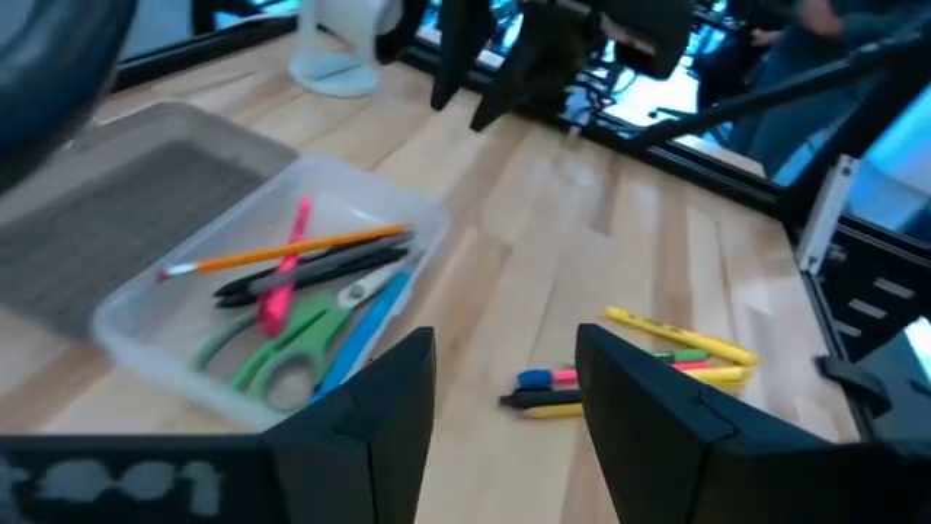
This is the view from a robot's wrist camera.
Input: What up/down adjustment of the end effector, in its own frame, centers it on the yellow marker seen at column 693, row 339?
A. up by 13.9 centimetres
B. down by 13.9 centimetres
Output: B. down by 13.9 centimetres
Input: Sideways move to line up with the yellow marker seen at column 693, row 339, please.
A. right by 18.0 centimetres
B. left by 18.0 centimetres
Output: A. right by 18.0 centimetres
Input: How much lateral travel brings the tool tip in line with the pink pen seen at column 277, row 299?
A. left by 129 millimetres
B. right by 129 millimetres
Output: A. left by 129 millimetres
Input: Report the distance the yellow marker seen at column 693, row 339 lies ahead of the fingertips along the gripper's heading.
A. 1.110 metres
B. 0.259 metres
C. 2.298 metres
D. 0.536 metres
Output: B. 0.259 metres
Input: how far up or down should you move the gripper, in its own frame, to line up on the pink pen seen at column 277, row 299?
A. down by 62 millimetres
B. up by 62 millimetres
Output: A. down by 62 millimetres
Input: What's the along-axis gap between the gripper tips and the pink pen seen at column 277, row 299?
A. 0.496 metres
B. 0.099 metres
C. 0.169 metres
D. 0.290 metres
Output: C. 0.169 metres
